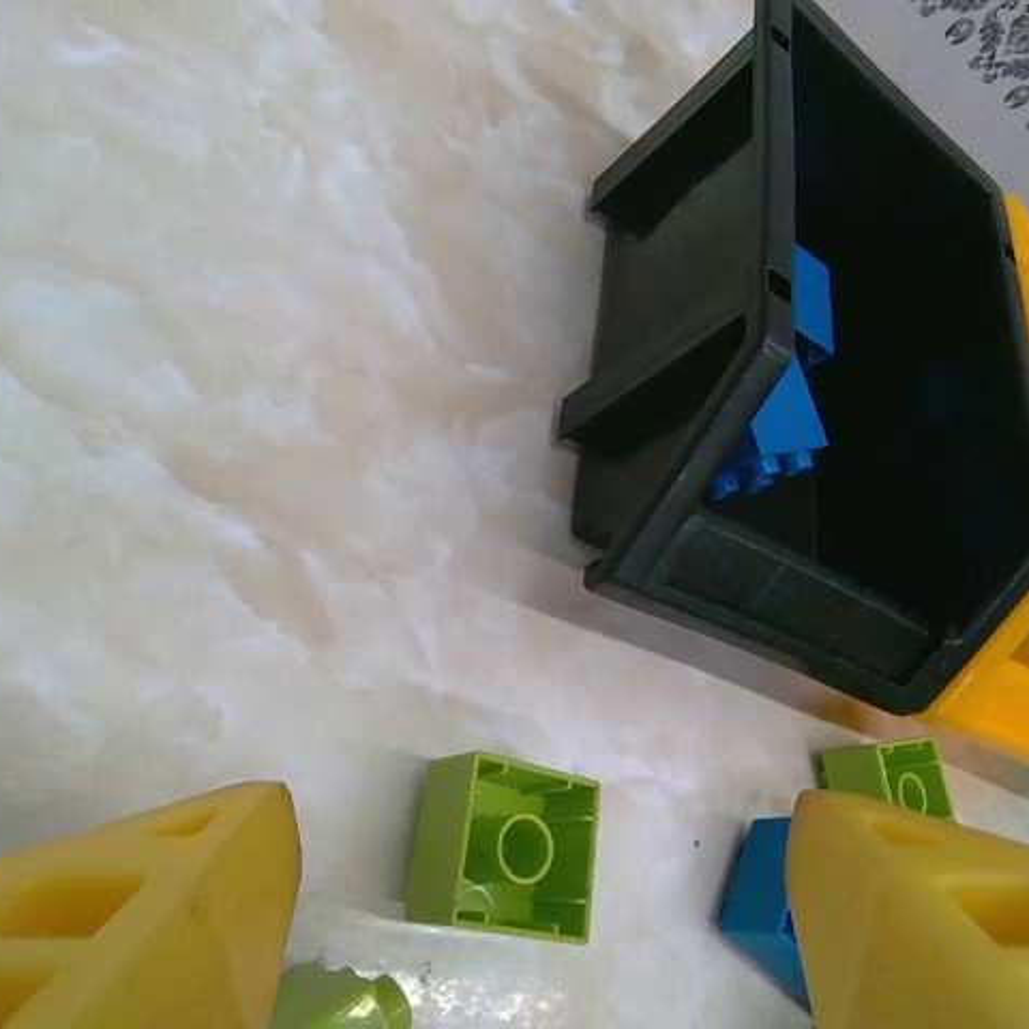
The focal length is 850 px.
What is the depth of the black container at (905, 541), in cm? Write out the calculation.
Physical size ≈ 17.6 cm
Edges: (593, 200), (1028, 588)
Size in pixels = √((1028 − 593)² + (588 − 200)²) = 583 px
Distance from the camera = focal length × physical size / size in pixels = 850 × 17.6 / 583 = 25.7 cm
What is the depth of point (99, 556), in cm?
15.8
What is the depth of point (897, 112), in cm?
26.4
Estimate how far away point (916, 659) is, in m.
0.236
